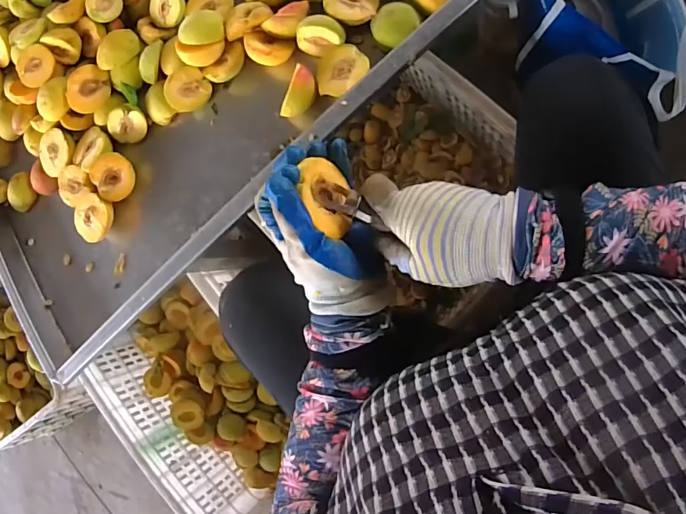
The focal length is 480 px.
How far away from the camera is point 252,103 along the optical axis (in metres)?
0.587

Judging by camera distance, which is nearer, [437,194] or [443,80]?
[437,194]

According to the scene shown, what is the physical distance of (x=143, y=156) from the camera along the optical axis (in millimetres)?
623

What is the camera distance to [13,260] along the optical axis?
66.5 cm

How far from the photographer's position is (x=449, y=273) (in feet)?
1.163

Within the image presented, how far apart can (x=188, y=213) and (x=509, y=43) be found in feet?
2.129

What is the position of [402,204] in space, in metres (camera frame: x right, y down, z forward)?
(0.045, -0.039, 0.365)

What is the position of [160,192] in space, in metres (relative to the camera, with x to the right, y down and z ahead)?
(-0.246, -0.084, 0.618)

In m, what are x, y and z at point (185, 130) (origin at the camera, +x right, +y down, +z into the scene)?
(-0.210, -0.167, 0.603)

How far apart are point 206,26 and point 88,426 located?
1159 millimetres

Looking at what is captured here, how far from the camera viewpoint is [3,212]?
0.701 metres

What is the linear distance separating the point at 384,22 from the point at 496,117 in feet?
0.749

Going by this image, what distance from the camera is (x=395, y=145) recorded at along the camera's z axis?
0.906 metres

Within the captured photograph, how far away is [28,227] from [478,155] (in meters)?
0.803

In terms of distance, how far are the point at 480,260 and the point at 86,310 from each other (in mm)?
586

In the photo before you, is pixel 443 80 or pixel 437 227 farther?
pixel 443 80

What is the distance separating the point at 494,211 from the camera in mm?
344

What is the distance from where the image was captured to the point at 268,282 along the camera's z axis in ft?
1.732

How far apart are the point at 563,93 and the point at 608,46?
312 mm

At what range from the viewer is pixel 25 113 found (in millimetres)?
644
